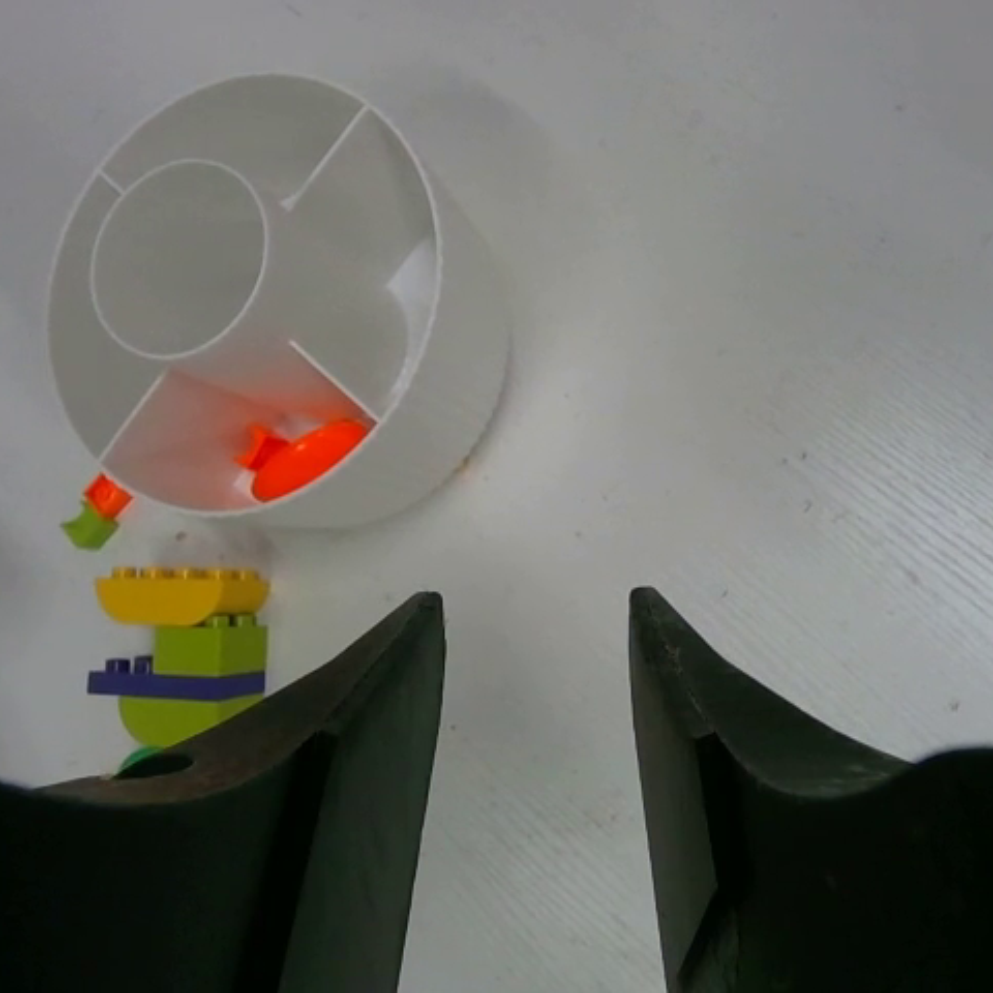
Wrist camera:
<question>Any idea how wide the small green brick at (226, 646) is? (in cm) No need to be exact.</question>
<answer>About 2 cm.</answer>
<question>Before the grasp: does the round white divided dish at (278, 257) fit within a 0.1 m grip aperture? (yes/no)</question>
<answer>No.</answer>
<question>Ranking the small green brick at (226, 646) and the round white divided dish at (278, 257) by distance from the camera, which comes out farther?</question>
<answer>The small green brick.</answer>
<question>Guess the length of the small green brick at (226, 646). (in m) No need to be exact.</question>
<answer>About 0.04 m.</answer>
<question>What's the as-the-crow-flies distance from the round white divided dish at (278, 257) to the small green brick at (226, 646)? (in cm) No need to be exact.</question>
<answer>About 17 cm.</answer>
